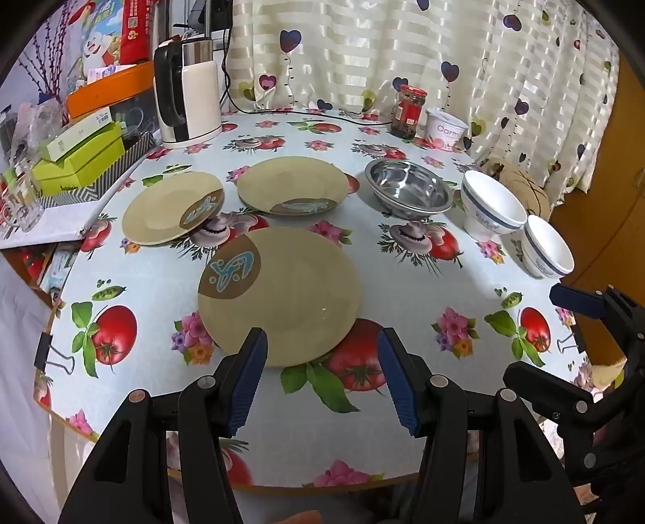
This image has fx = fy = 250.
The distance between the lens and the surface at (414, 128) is 50.0 cm.
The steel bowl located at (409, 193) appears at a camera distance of 34.5 cm.
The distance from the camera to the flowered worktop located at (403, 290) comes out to 24.3 cm.
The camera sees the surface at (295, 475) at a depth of 13.4 cm.
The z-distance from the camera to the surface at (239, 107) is 53.8 cm.
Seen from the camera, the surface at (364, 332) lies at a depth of 21.2 cm.
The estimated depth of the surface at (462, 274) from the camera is 26.5 cm.
